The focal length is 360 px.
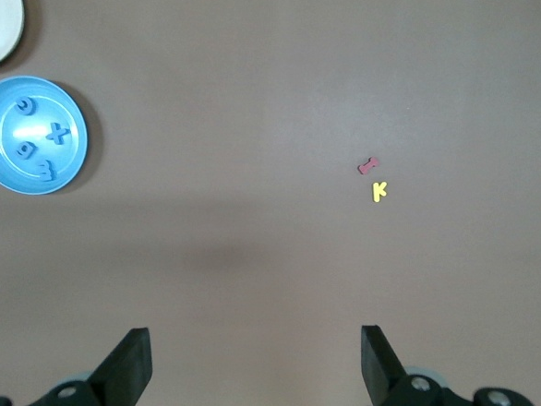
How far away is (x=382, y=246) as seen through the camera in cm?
62.1

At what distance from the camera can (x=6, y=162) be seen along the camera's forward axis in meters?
0.624

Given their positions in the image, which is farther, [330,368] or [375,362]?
[330,368]

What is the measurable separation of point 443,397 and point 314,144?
0.529 m

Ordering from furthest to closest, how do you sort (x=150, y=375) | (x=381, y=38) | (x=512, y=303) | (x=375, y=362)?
(x=512, y=303) > (x=381, y=38) > (x=150, y=375) > (x=375, y=362)

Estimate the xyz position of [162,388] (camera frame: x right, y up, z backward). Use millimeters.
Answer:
(-205, -353, -683)

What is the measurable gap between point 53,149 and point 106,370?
61.6cm

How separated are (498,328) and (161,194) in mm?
649

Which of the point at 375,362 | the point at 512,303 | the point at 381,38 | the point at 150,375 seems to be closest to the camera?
the point at 375,362

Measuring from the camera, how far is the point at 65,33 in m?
0.603

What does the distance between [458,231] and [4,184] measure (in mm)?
786

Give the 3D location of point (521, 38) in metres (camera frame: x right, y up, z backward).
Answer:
(0.406, 0.267, -0.560)

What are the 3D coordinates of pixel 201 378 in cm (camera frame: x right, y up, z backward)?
(-13.0, -33.2, -67.5)

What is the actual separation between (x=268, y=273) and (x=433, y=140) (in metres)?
0.365

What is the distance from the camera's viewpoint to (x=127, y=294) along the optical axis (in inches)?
26.02

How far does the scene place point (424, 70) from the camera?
0.576m

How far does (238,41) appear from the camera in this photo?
58.8cm

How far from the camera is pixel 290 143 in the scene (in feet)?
1.988

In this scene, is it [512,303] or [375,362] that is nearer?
[375,362]

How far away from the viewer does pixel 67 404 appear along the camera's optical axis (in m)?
0.099

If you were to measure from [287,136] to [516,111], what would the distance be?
1.256 ft

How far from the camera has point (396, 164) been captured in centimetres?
60.0

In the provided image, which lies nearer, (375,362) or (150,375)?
(375,362)
